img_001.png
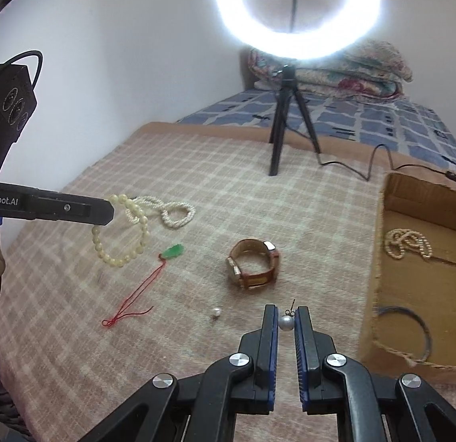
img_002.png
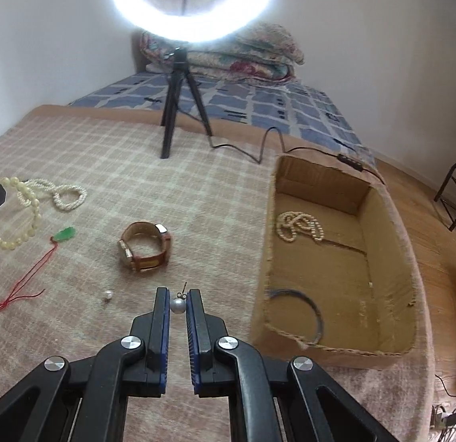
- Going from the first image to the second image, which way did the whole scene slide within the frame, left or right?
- Left
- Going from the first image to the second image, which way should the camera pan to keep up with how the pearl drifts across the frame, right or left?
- Left
